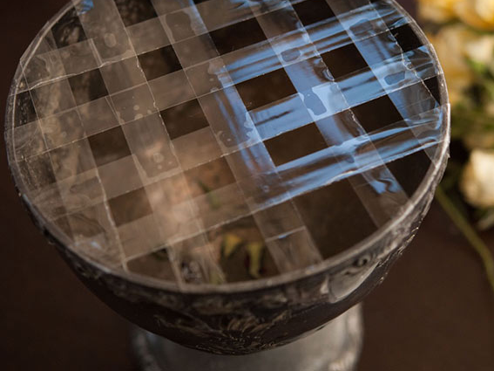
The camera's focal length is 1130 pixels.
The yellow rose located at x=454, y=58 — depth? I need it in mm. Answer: Its depth is about 609 millimetres.
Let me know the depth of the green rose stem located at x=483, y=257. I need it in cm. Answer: 59.9 centimetres, roughly.
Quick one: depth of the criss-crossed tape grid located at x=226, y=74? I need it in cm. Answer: I'd say 46.5 centimetres.
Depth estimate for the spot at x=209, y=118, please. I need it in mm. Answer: The spot at x=209, y=118 sits about 454 millimetres away.
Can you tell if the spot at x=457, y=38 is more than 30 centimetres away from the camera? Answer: yes
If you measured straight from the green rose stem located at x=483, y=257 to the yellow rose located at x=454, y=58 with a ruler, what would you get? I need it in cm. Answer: 10.8 centimetres
